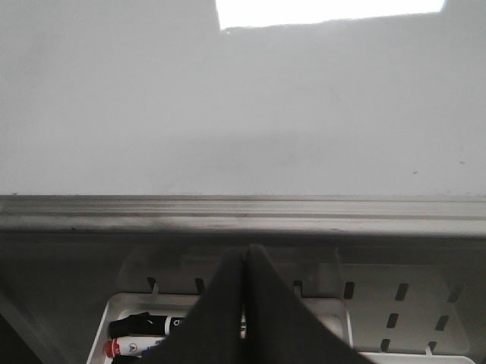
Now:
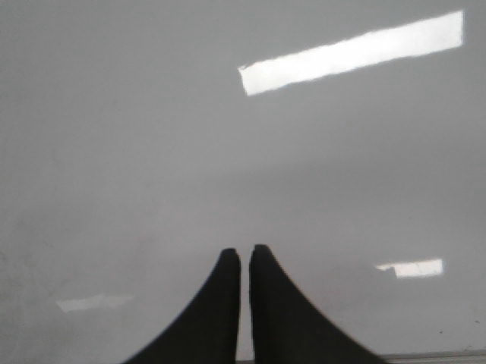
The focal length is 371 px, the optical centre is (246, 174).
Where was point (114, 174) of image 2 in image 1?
out of view
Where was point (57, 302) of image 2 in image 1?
out of view
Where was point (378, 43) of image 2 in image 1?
out of view
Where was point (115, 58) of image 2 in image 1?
out of view
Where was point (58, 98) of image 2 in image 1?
out of view
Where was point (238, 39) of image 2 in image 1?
out of view
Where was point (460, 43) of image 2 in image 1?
out of view
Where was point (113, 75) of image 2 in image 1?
out of view
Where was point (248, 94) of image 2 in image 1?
out of view
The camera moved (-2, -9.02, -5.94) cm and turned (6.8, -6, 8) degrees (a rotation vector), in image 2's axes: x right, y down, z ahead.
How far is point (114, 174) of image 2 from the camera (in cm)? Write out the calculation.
Same point in image 1: out of view, so can't triangulate
Estimated depth ≈ 31.1 cm
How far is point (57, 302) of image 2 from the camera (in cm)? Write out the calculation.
Same point in image 1: out of view, so can't triangulate
Estimated depth ≈ 31.2 cm
